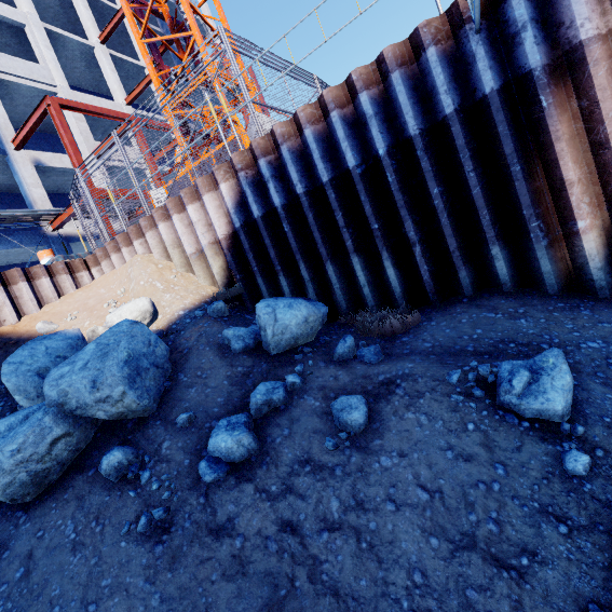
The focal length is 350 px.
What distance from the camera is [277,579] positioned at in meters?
2.71

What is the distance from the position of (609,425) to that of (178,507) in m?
3.91

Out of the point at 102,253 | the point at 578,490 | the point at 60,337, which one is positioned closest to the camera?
the point at 578,490

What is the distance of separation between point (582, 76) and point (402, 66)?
2165 mm

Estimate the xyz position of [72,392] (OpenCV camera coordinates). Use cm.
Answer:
(-276, 102, 394)

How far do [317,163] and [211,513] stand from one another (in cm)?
521

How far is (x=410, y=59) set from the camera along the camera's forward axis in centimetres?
506

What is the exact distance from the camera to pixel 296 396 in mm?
4109

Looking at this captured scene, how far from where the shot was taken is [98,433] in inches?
171

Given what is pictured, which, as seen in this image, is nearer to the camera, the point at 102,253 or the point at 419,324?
the point at 419,324

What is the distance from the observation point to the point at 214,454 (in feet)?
11.9

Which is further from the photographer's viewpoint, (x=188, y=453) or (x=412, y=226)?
(x=412, y=226)

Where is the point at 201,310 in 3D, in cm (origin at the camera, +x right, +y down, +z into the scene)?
(-199, 9, 647)

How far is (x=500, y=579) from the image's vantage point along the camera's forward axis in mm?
2361

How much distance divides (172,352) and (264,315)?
1.88 meters

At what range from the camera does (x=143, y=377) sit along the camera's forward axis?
444 cm

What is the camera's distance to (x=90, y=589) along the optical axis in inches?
108

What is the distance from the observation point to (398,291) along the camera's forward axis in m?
5.84

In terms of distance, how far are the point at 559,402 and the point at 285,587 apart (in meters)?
2.69

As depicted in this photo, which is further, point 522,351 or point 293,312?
point 293,312

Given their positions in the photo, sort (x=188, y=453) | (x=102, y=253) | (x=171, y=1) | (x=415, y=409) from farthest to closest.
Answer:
(x=171, y=1)
(x=102, y=253)
(x=188, y=453)
(x=415, y=409)

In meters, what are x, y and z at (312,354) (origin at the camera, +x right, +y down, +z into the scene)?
(0.08, 0.67, 4.74)

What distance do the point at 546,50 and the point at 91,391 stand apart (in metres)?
6.88
